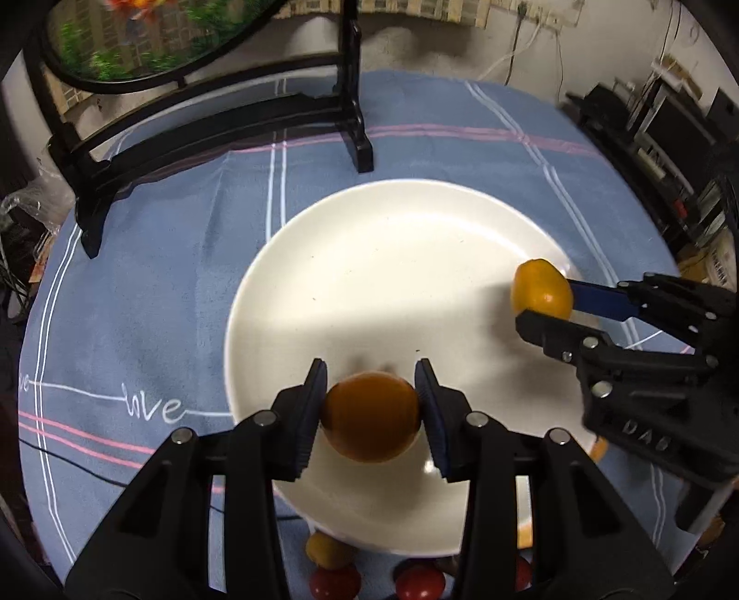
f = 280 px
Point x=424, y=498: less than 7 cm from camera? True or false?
False.
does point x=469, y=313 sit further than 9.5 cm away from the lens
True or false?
True.
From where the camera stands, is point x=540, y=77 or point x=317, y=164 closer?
Point x=317, y=164.
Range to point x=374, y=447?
8.9 cm.
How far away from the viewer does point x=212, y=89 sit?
19.2 cm.
